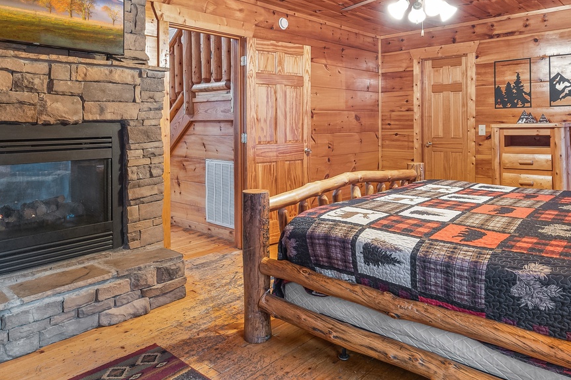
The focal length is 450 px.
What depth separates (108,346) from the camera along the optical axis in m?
2.74

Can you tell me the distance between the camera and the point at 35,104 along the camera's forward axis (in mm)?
2809

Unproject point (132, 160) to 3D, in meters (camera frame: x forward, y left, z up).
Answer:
(3.34, 1.11, 0.23)

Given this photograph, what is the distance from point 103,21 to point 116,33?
0.11 metres

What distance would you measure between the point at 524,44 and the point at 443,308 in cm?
411

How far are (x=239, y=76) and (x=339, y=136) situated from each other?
1.63 meters

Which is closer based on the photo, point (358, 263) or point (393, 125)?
point (358, 263)

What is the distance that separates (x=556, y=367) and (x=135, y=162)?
2.78 meters

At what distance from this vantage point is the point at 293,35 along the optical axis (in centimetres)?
476

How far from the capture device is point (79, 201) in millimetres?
3203

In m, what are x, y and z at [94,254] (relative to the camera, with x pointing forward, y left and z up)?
(3.23, 1.30, -0.41)

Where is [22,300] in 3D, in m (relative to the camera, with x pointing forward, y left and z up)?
(2.61, 1.42, -0.57)

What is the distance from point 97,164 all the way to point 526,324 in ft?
9.07

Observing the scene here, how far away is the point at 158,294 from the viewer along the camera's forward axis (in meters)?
3.22

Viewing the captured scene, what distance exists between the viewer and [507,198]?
9.55ft

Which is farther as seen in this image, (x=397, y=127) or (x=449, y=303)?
(x=397, y=127)

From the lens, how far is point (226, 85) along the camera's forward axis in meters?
4.80

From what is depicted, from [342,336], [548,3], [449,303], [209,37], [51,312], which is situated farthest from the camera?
[209,37]

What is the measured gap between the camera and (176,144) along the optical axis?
5.44 meters

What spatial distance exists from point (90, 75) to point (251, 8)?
1878 millimetres

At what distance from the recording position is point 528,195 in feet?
9.93

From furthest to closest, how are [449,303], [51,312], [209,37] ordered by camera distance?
[209,37] → [51,312] → [449,303]

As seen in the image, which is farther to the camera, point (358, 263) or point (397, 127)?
point (397, 127)
